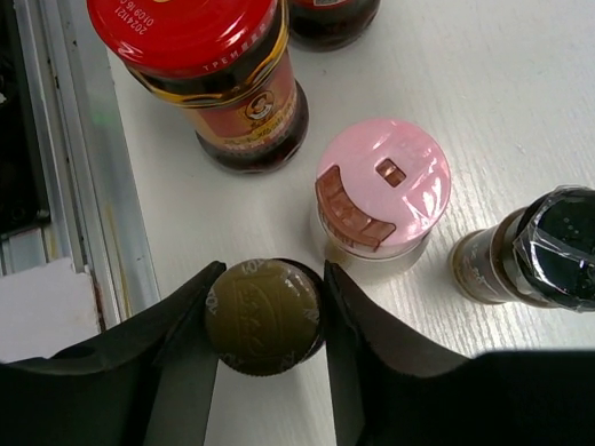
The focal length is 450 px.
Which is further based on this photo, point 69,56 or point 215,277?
point 69,56

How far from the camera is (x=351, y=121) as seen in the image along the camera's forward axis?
10.64 inches

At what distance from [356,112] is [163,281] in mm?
154

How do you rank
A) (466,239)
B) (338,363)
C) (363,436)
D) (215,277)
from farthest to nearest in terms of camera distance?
(466,239) → (215,277) → (338,363) → (363,436)

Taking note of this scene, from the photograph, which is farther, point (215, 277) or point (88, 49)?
point (88, 49)

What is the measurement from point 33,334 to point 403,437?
275mm

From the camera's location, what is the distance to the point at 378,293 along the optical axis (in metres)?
0.252

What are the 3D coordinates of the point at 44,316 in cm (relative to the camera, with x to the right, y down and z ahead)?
(-15.4, 5.7, 26.8)

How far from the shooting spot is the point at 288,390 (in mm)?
248

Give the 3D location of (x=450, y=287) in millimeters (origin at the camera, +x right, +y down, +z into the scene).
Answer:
(84, 36, 248)

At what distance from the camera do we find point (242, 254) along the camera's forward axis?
0.264 meters

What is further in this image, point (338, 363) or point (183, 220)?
point (183, 220)

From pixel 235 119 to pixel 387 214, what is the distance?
0.081 metres

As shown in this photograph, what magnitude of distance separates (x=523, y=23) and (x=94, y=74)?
0.928ft

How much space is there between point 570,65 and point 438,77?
75 mm

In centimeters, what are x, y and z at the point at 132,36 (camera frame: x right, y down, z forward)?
(-5.3, -6.0, 14.3)

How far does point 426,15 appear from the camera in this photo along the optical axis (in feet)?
0.907

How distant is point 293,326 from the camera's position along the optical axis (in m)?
0.111

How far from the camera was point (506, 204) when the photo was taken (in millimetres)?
252

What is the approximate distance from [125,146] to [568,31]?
280 mm

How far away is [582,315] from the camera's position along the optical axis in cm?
23.8

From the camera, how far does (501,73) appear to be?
265 mm

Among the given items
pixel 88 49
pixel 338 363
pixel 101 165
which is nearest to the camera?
pixel 338 363
